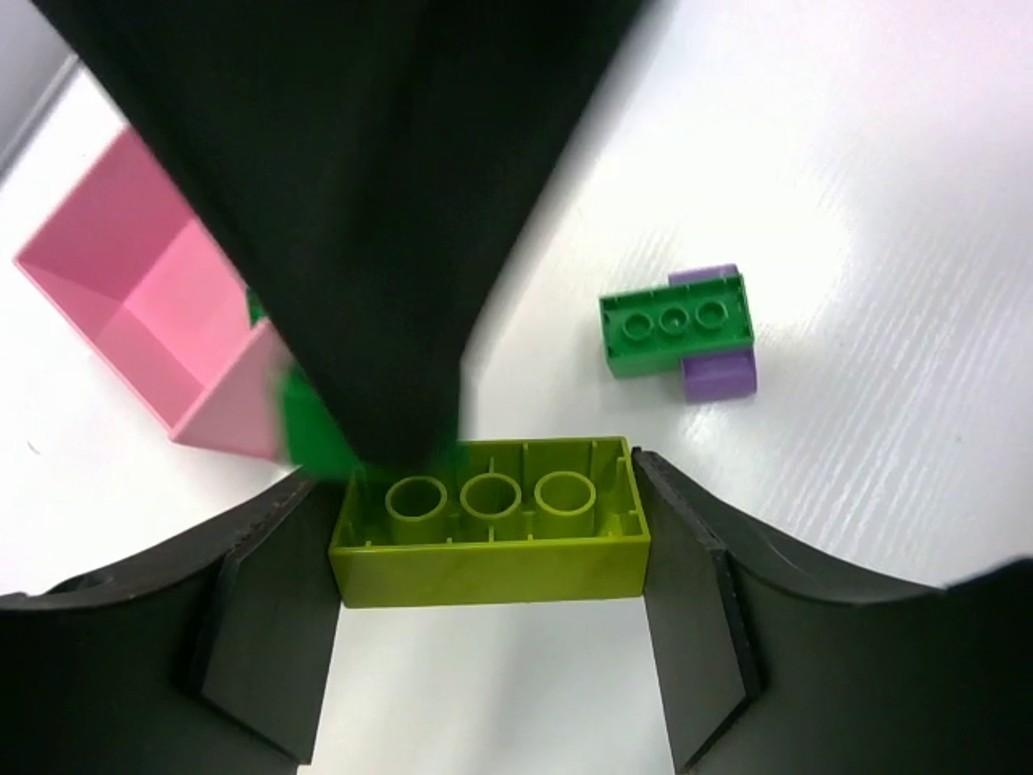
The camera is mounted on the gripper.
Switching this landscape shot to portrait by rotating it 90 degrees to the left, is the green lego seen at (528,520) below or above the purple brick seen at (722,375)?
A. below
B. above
A
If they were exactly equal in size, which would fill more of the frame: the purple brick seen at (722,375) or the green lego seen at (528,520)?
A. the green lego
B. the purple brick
A
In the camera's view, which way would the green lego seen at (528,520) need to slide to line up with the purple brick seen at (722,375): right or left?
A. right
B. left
A
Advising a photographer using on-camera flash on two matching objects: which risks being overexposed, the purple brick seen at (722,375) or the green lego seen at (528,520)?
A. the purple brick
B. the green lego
B
